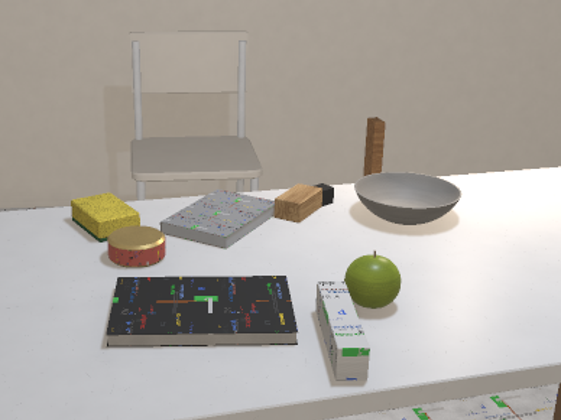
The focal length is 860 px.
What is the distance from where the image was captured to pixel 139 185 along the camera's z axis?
9.249 feet

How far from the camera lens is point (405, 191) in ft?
4.987

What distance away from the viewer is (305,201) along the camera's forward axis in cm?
142.4

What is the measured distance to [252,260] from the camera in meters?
1.278

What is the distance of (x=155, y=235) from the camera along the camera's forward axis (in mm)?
1264

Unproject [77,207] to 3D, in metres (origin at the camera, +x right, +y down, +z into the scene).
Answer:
(-0.326, -0.005, 1.368)

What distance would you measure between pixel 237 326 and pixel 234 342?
0.020 metres

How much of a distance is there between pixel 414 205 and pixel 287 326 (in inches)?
20.40

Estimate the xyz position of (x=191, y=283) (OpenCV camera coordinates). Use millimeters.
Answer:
(-121, 100, 1160)

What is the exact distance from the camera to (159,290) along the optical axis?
113.7 centimetres

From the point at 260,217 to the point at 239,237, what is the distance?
0.240ft

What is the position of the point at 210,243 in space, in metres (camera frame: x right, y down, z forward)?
(-0.109, 0.052, 1.325)

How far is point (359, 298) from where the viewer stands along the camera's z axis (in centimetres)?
112.1

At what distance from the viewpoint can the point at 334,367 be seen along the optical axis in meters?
0.985

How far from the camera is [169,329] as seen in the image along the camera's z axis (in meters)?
1.041

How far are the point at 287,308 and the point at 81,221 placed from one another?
1.418ft

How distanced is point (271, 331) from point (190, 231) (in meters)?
0.338
